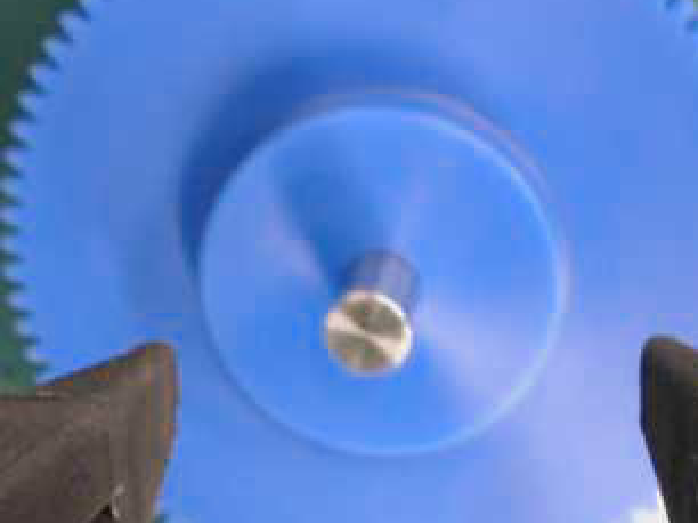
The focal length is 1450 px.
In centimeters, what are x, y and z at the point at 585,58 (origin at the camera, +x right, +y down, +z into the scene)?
(3.1, -2.7, 19.1)

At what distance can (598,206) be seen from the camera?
0.197 meters

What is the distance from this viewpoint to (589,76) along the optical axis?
19.1 centimetres

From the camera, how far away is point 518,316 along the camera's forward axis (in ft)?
0.650

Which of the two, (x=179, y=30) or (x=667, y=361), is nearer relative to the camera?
(x=667, y=361)

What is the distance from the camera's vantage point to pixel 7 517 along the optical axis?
0.374ft

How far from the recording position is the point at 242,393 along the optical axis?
209 mm

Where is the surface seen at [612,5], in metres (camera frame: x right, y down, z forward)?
(0.034, -0.033, 0.189)

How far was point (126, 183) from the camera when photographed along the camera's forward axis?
0.199 meters

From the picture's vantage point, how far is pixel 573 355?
204 millimetres

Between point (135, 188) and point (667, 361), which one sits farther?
point (135, 188)

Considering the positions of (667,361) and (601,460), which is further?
(601,460)

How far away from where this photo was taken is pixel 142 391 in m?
0.150

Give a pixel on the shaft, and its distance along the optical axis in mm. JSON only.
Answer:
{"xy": [366, 320], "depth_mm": 189}

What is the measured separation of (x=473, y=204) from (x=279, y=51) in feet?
0.105

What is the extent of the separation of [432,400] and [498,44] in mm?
51

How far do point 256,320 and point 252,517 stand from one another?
1.48 inches
